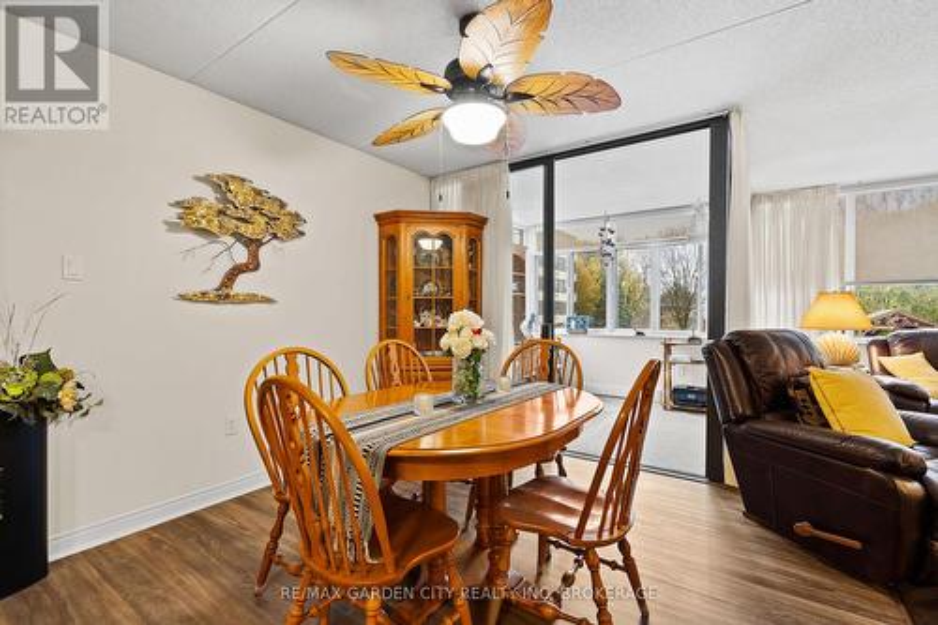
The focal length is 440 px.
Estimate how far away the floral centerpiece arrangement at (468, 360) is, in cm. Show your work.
Endpoints: (473, 311), (454, 395)
Physical size ≈ 36.7 cm
Apparent size = √((473 − 454)² + (395 − 311)²) = 86 px
Distance = focal length × physical size / apparent size = 440 × 36.7 / 86 = 187.8 cm
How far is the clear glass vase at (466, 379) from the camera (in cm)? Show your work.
Endpoints: (473, 350), (470, 402)
Physical size ≈ 22.6 cm
Apparent size = √((473 − 470)² + (402 − 350)²) = 52 px
Distance = focal length × physical size / apparent size = 440 × 22.6 / 52 = 191.2 cm
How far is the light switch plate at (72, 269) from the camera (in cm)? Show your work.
Endpoints: (72, 255), (72, 281)
Physical size ≈ 12.9 cm
Apparent size = 281 − 255 = 26 px
Distance = focal length × physical size / apparent size = 440 × 12.9 / 26 = 218.3 cm
